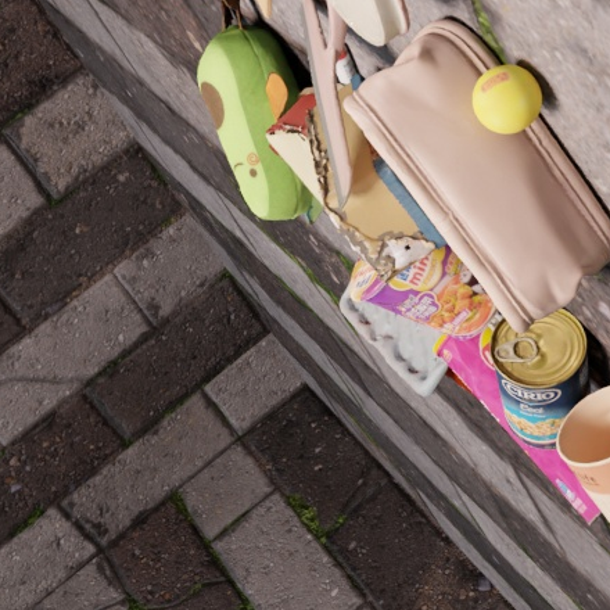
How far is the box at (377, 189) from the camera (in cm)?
95.4
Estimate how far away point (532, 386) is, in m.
0.991
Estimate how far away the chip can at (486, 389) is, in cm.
115.6
